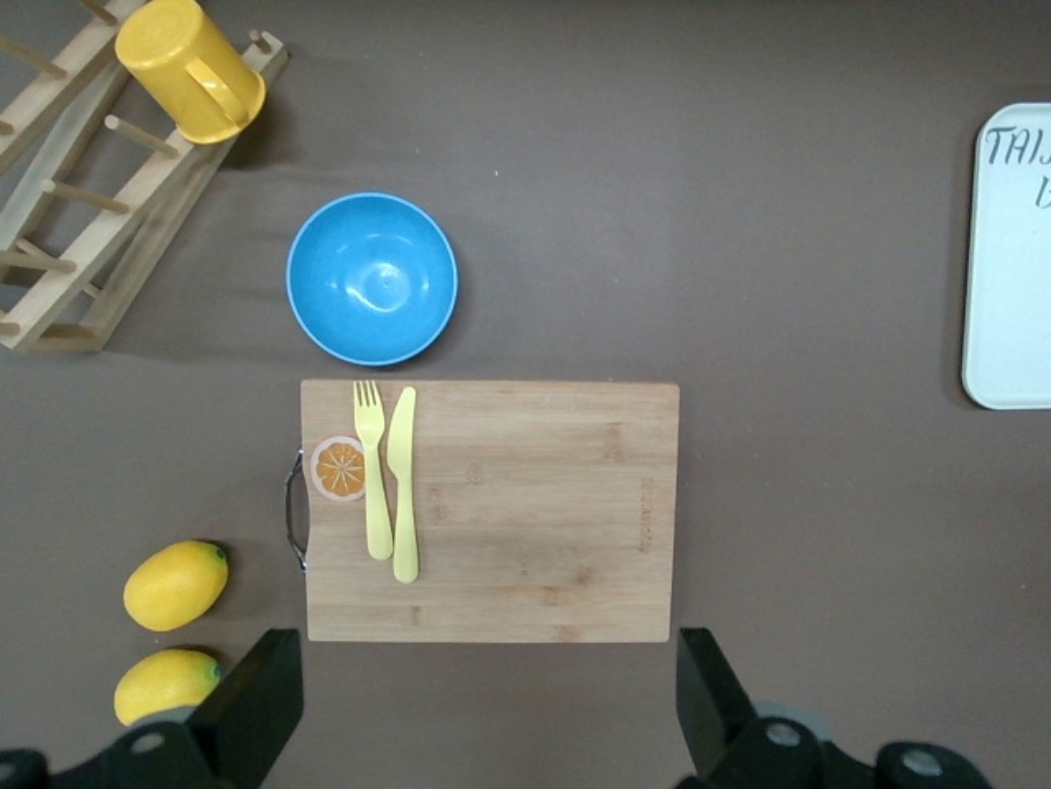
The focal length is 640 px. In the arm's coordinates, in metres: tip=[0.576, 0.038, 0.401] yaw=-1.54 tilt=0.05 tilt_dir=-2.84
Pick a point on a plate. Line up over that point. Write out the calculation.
Plate: pixel (370, 280)
Spot straight below the gripper: (512, 411)
Offset right in the picture ≈ -0.119 m
Offset up in the picture ≈ 0.115 m
Picture right, in the arm's axes = (cos(yaw), sin(yaw)) = (cos(-1.54), sin(-1.54)) = (0.031, -1.000)
Picture up, in the arm's axes = (-sin(yaw), cos(yaw)) = (1.000, 0.031)
Move = offset right × picture right + offset up × picture up = -0.119 × (0.031, -1.000) + 0.115 × (1.000, 0.031) = (0.111, 0.123) m
Target = tip + move = (0.576, 0.038) + (0.111, 0.123) = (0.687, 0.161) m
Distance to move = √(0.111² + 0.123²) = 0.166 m
Lined up before moving (within 0.02 m)? 0.166 ≥ 0.02, so no
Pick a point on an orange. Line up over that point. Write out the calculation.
Orange: pixel (337, 464)
Spot straight below the gripper: (512, 411)
Offset right in the picture ≈ -0.153 m
Offset up in the picture ≈ -0.042 m
Picture right, in the arm's axes = (cos(yaw), sin(yaw)) = (cos(-1.54), sin(-1.54)) = (0.031, -1.000)
Picture up, in the arm's axes = (-sin(yaw), cos(yaw)) = (1.000, 0.031)
Move = offset right × picture right + offset up × picture up = -0.153 × (0.031, -1.000) + (-0.042) × (1.000, 0.031) = (-0.047, 0.152) m
Target = tip + move = (0.576, 0.038) + (-0.047, 0.152) = (0.529, 0.190) m
Distance to move = √((-0.047)² + 0.152²) = 0.159 m
Lined up before moving (within 0.02 m)? 0.159 ≥ 0.02, so no
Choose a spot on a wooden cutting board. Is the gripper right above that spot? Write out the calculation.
Wooden cutting board: pixel (546, 492)
Spot straight below the gripper: (512, 411)
Offset right in the picture ≈ 0.028 m
Offset up in the picture ≈ -0.073 m
Picture right, in the arm's axes = (cos(yaw), sin(yaw)) = (cos(-1.54), sin(-1.54)) = (0.031, -1.000)
Picture up, in the arm's axes = (-sin(yaw), cos(yaw)) = (1.000, 0.031)
Move = offset right × picture right + offset up × picture up = 0.028 × (0.031, -1.000) + (-0.073) × (1.000, 0.031) = (-0.072, -0.030) m
Target = tip + move = (0.576, 0.038) + (-0.072, -0.030) = (0.504, 0.008) m
Distance to move = √((-0.072)² + (-0.030)²) = 0.078 m
Lined up (within 0.02 m)? 0.078 ≥ 0.02, so no
